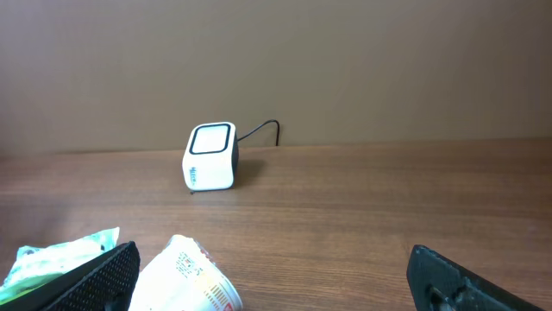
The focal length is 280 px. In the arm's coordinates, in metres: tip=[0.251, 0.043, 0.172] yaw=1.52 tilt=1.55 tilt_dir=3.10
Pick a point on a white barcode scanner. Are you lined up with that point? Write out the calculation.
White barcode scanner: at (210, 160)
Going straight down, the gripper lands: below the picture
Error right in the picture: about -0.130 m
Error up in the picture: about 0.362 m
Picture right, in the arm's axes = (cos(yaw), sin(yaw)) = (cos(1.52), sin(1.52)) = (0.051, 0.999)
Picture up, in the arm's axes = (-sin(yaw), cos(yaw)) = (-0.999, 0.051)
Move = error right * picture right + error up * picture up = -0.130 * (0.051, 0.999) + 0.362 * (-0.999, 0.051) = (-0.368, -0.111) m
New position = tip + move = (0.251, 0.043) + (-0.368, -0.111) = (-0.117, -0.068) m
Length of the move = sqrt((-0.368)^2 + (-0.111)^2) = 0.384 m
Lined up (within 0.02 m)? 0.384 >= 0.02, so no
